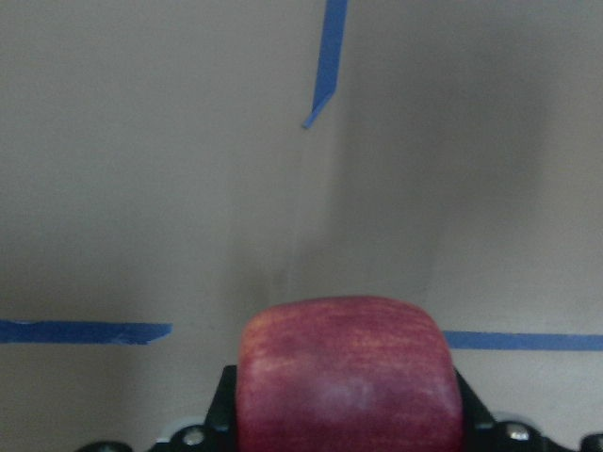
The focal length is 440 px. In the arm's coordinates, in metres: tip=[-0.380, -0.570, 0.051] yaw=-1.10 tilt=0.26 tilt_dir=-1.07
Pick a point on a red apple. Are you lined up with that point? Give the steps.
Red apple: at (350, 374)
Going straight down, the gripper lands at: (337, 384)
Offset right in the image: about 0.001 m
Offset up in the image: about 0.008 m
Image right, in the arm's axes = (cos(yaw), sin(yaw)) = (cos(-1.10), sin(-1.10)) = (0.454, -0.891)
Image up, in the arm's axes = (-sin(yaw), cos(yaw)) = (0.891, 0.454)
Move = offset right * image right + offset up * image up = 0.001 * (0.454, -0.891) + 0.008 * (0.891, 0.454) = (0.008, 0.003) m
Goal = tip + move = (-0.380, -0.570) + (0.008, 0.003) = (-0.372, -0.567) m
Length of the move = sqrt(0.008^2 + 0.003^2) = 0.009 m
Lined up (within 0.02 m)? 0.009 < 0.02, so yes
